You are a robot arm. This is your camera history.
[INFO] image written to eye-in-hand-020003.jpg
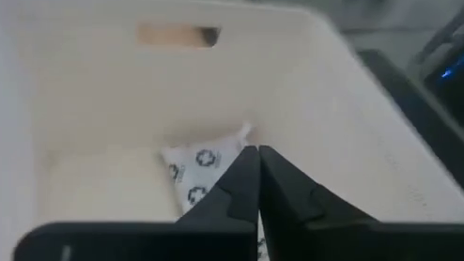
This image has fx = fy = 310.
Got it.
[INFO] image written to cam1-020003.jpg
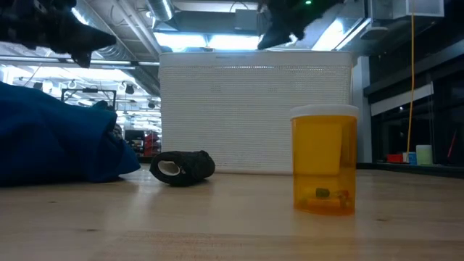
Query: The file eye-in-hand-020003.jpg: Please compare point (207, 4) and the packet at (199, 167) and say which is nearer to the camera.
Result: point (207, 4)
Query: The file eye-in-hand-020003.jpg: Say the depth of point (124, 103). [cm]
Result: 31.6 centimetres
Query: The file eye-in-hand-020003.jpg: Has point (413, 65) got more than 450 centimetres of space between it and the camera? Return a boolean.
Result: false
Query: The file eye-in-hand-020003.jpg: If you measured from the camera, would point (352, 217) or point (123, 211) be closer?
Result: point (352, 217)
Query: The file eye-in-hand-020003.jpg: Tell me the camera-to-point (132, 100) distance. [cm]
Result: 31.6 centimetres
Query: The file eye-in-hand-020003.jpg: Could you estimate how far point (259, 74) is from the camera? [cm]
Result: 35.6 centimetres
